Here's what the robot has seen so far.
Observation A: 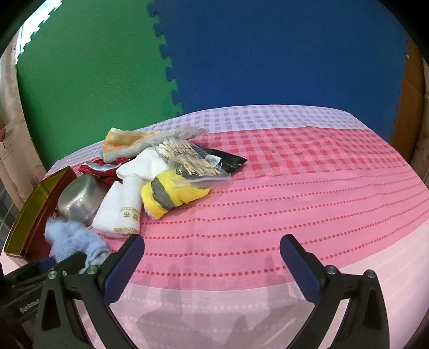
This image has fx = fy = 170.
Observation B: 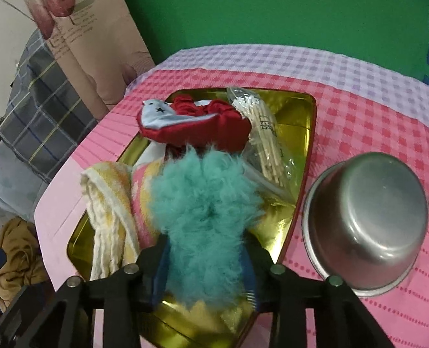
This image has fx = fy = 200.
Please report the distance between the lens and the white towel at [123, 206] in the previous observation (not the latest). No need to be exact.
20 centimeters
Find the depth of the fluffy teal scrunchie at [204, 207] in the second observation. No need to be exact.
10 centimeters
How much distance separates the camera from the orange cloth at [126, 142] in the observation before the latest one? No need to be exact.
29 centimeters
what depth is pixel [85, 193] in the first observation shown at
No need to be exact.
21 centimeters
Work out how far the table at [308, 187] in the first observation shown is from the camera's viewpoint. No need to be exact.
20 centimeters
